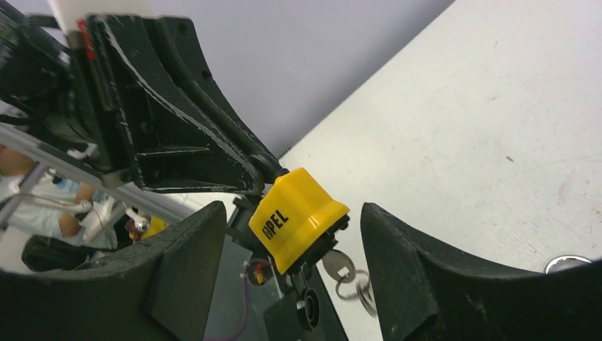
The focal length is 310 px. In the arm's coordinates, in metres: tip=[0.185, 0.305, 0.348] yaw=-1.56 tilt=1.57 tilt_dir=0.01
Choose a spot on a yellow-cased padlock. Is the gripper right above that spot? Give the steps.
Yellow-cased padlock: pixel (297, 212)
Going straight down, the gripper lands at: (292, 207)
Error right in the picture ≈ 0.006 m
Error up in the picture ≈ -0.007 m
Picture right, in the arm's axes = (cos(yaw), sin(yaw)) = (cos(-1.56), sin(-1.56)) = (0.011, -1.000)
Picture up, in the arm's axes = (-sin(yaw), cos(yaw)) = (1.000, 0.011)
Move = error right × picture right + error up × picture up = 0.006 × (0.011, -1.000) + (-0.007) × (1.000, 0.011) = (-0.007, -0.006) m
Goal = tip + move = (0.185, 0.305) + (-0.007, -0.006) = (0.178, 0.299) m
Distance to move = √((-0.007)² + (-0.006)²) = 0.009 m
Lined up (within 0.02 m)? 0.009 < 0.02, so yes
